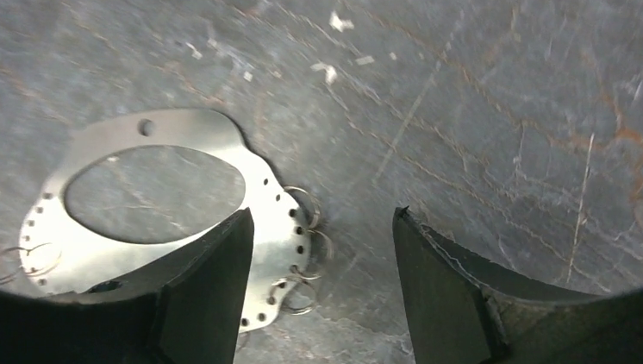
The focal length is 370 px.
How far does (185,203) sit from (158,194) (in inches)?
0.68

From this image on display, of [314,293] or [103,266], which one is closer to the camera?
[314,293]

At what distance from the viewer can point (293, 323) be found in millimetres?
183

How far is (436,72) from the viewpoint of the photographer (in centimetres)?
16.6

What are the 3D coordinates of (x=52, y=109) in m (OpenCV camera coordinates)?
(-0.154, -0.042, 0.213)

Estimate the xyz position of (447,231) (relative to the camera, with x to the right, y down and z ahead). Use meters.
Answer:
(0.057, 0.022, 0.167)

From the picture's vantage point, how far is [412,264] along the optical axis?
0.11 m

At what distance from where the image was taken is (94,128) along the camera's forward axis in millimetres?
207

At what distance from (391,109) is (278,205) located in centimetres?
7.1

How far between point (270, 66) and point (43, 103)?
139 mm

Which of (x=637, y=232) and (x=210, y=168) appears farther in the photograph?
(x=210, y=168)

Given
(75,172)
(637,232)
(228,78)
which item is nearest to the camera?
(637,232)

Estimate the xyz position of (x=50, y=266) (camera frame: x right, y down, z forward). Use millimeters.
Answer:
(-154, 48, 214)

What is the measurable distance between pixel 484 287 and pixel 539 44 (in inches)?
5.21

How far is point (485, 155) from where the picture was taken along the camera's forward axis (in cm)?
16.2

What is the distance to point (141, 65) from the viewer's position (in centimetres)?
20.0

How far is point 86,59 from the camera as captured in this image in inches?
8.18

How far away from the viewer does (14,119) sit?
0.22 meters

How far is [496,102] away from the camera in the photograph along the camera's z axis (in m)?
0.16

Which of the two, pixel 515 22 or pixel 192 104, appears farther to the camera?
pixel 192 104

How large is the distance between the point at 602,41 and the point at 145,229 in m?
0.23

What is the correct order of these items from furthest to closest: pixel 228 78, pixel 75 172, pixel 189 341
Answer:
pixel 75 172
pixel 228 78
pixel 189 341
